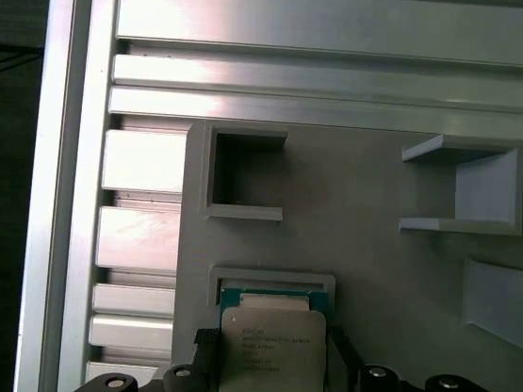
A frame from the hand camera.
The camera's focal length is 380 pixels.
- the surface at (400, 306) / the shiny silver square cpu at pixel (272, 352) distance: 7.3 centimeters
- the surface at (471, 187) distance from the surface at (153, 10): 18.1 centimeters
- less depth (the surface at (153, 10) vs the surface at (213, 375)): the surface at (213, 375)
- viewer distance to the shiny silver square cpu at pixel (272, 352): 15.0 centimeters
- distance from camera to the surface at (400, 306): 18.4 centimeters
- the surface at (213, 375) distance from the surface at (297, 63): 15.2 centimeters
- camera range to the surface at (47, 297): 18.8 centimeters
